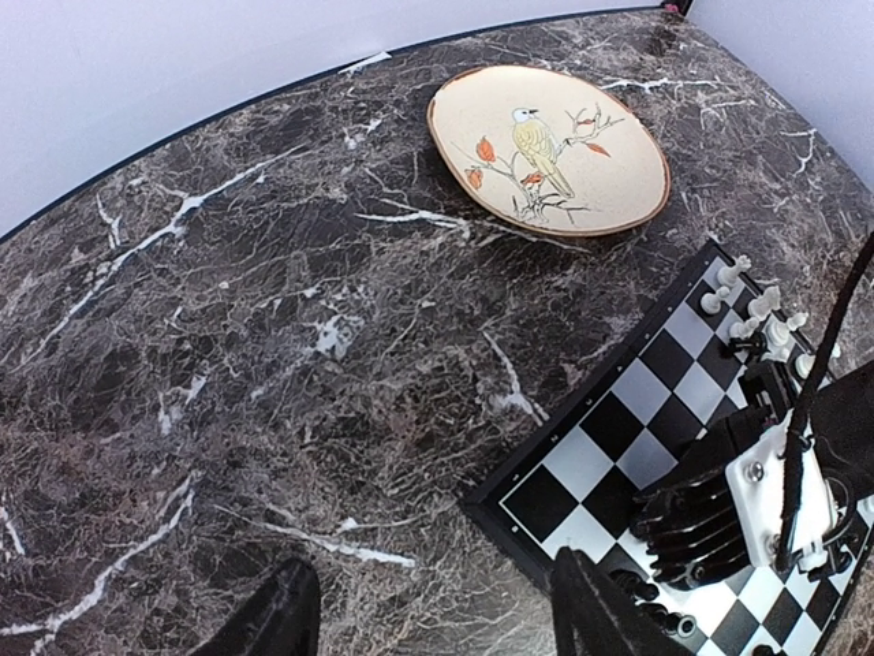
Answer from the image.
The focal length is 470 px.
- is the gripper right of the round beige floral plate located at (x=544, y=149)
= no
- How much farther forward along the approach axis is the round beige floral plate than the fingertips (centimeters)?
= 31.8
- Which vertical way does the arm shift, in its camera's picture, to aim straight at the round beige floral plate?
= up
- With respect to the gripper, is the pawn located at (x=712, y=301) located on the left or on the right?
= right
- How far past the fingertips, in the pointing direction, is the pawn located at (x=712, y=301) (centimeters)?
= 21.3
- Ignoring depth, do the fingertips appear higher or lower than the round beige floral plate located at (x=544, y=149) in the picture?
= lower
